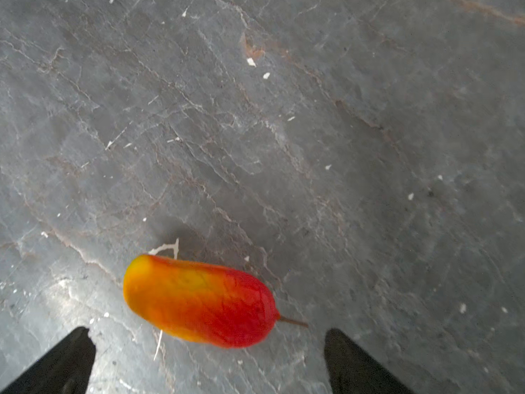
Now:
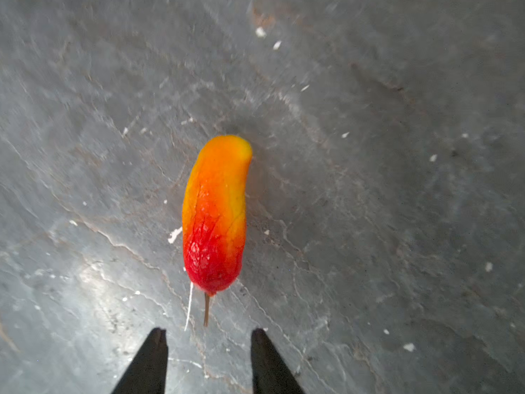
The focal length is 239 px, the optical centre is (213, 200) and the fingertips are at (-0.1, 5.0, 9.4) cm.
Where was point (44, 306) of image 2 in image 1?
[1, 324]
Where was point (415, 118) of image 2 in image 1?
[394, 156]
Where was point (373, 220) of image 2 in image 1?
[352, 253]
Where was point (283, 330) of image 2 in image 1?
[258, 364]
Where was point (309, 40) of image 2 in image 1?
[297, 74]
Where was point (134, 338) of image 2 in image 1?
[98, 365]
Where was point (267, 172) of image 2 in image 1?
[251, 198]
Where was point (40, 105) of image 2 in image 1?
[23, 110]
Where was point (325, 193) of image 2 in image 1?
[306, 223]
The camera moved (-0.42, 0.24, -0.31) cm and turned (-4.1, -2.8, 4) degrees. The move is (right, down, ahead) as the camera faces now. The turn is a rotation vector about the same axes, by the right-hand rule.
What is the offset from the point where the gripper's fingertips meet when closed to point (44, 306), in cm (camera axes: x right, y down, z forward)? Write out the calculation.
Same point in image 1: (1, 324)
Lens distortion: small
Corrected for the turn = (1, 324) rotated by (4.1, 2.8, -4) degrees = (36, 312)
Shift in x = 36 - 44 = -8 px, too small to triangulate
Estimated depth ≈ 16.2 cm
Right of the camera ≈ -11.5 cm
Down from the camera ≈ 6.7 cm
From the fingertips = (right, down, depth) - fingertips = (-11.5, 6.7, 16.2) - (-0.1, 5.0, 9.4) = (-11.4, 1.7, 6.8) cm
Between the fingers? no
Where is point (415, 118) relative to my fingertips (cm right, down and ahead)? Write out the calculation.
Same point in image 1: (394, 156)
Lens distortion: small
Corrected for the turn = (394, 156) rotated by (4.1, 2.8, -4) degrees = (412, 122)
Shift in y = 122 - 118 = 4 px, too small to triangulate
Estimated depth ≈ 15.3 cm
Right of the camera ≈ 13.0 cm
Down from the camera ≈ -5.0 cm
From the fingertips = (right, down, depth) - fingertips = (13.0, -5.0, 15.3) - (-0.1, 5.0, 9.4) = (13.1, -10.0, 5.9) cm
Between the fingers? no
